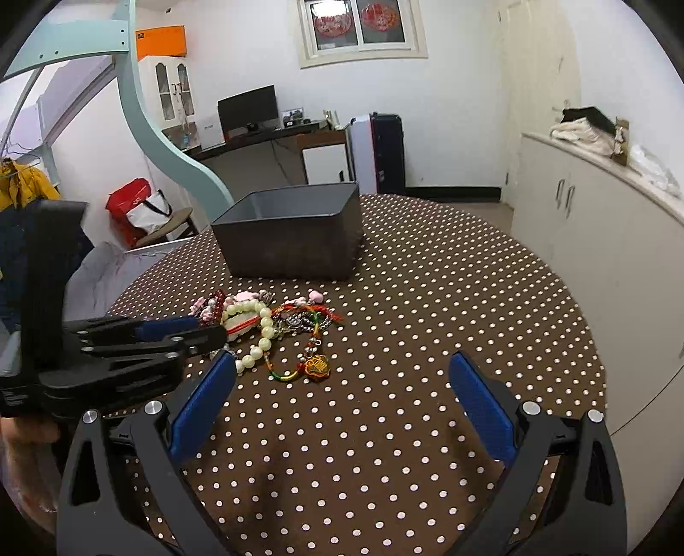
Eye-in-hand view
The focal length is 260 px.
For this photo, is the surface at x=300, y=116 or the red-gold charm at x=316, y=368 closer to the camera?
red-gold charm at x=316, y=368
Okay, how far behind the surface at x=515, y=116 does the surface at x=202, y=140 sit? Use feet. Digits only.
1.4
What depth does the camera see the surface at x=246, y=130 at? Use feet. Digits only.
5.9
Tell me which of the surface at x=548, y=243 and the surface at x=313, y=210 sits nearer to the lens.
surface at x=313, y=210
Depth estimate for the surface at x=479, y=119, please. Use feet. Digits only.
5.4
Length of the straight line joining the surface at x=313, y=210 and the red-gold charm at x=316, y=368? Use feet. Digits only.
0.6
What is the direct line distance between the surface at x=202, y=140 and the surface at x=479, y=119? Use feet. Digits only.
7.8
